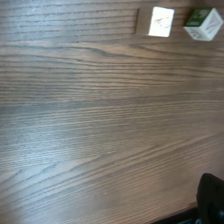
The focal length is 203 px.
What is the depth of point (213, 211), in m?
0.082
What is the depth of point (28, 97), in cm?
23.8
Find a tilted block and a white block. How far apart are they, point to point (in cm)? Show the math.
Tilted block: at (203, 24), depth ≈ 25.5 cm
White block: at (162, 22), depth ≈ 23.2 cm
Gap in the image plane ≈ 6.1 cm
Depth gap = 25.5 − 23.2 = 2.3 cm
Distance = √(gap in the image plane² + depth gap²) = √(6.1² + 2.3²) = 6.5 cm
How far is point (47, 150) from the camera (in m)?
0.275
